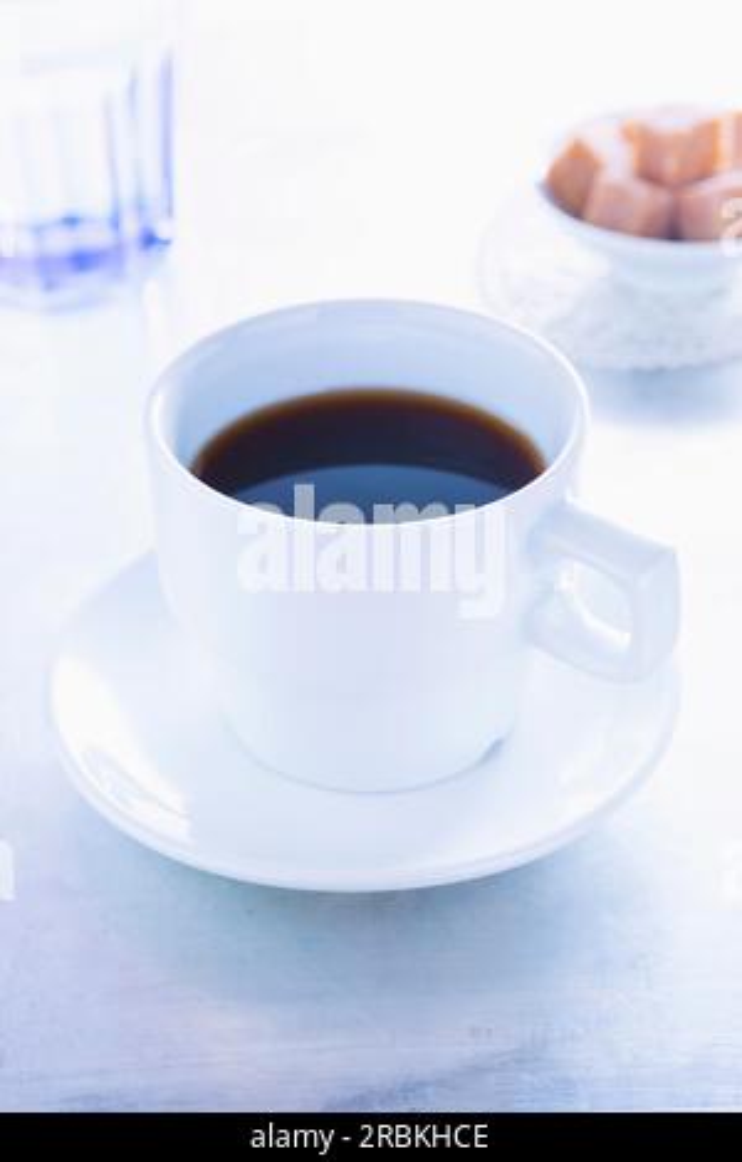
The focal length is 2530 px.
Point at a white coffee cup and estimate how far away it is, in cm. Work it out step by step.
Location: (354, 629)
Endpoints: (166, 372), (636, 678)
Size in pixels = √((636 - 166)² + (678 - 372)²) = 561 px
Actual size ≈ 11.6 cm
Distance = focal length · actual size / size in pixels = 2530 · 11.6 / 561 = 52.3 cm
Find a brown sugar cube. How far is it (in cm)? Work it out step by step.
Location: (676, 144)
Endpoints: (634, 144), (723, 144)
Size in pixels = 723 - 634 = 89 px
Actual size ≈ 2.5 cm
Distance = focal length · actual size / size in pixels = 2530 · 2.5 / 89 = 71.1 cm
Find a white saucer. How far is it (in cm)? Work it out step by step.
Location: (302, 826)
Endpoints: (60, 733), (624, 797)
Size in pixels = √((624 - 60)² + (797 - 733)²) = 568 px
Actual size ≈ 11.9 cm
Distance = focal length · actual size / size in pixels = 2530 · 11.9 / 568 = 53.0 cm
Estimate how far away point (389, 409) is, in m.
0.579
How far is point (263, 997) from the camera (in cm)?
50.4
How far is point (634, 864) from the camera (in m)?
0.533
